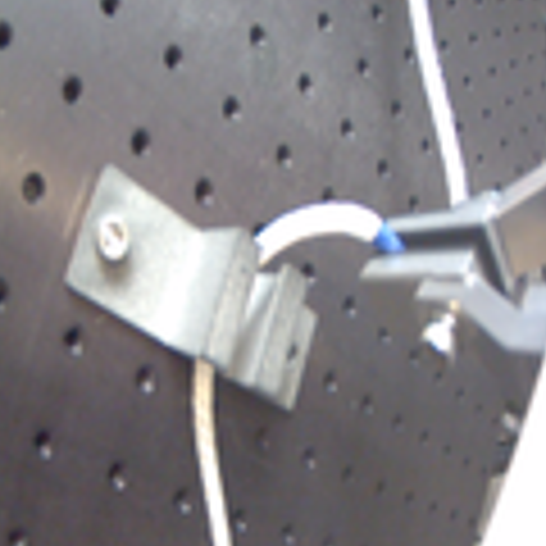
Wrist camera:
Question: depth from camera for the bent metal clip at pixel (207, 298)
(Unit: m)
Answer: Roughly 0.132 meters.

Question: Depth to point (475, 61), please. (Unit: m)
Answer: Roughly 0.253 meters.

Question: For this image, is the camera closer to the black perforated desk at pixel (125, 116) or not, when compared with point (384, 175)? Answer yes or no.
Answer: Yes.

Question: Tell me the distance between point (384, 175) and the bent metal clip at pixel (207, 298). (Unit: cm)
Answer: Roughly 10.8 centimeters.

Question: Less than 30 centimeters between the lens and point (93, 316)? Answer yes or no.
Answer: Yes.

